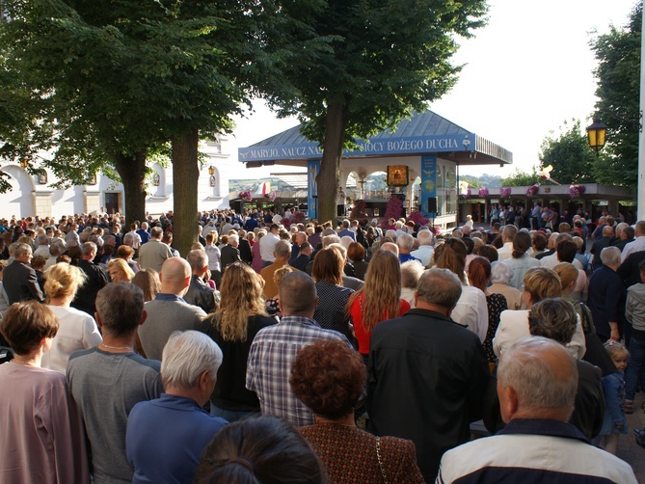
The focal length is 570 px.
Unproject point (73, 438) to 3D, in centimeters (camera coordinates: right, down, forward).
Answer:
(-132, 104, 301)

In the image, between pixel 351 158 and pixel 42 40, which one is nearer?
pixel 42 40

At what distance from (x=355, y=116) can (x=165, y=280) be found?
54.0 ft

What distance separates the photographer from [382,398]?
10.6 ft

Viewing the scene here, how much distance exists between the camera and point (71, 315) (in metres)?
3.99

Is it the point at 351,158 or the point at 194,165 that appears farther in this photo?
the point at 351,158

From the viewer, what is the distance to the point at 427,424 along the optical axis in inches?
123

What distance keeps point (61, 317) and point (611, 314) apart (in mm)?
6007

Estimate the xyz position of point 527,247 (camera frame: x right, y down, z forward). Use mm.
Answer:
(2571, 66, 7231)

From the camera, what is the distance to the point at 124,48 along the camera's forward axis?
1085 cm

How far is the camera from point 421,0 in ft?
52.3

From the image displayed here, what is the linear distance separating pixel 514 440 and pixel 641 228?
8.15m

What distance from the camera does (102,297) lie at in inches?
124

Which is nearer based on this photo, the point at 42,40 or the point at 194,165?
the point at 42,40

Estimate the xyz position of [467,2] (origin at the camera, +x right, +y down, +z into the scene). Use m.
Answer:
(4.34, -7.20, 17.32)

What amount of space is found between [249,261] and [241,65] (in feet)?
15.9

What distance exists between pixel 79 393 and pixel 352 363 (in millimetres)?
1543

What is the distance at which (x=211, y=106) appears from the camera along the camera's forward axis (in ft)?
41.8

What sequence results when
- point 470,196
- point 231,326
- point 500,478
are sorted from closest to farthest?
point 500,478, point 231,326, point 470,196

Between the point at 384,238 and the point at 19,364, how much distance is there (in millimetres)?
6862

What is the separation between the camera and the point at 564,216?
98.7 feet

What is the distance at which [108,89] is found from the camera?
38.5 ft

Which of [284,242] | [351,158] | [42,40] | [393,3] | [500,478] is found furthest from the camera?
[351,158]
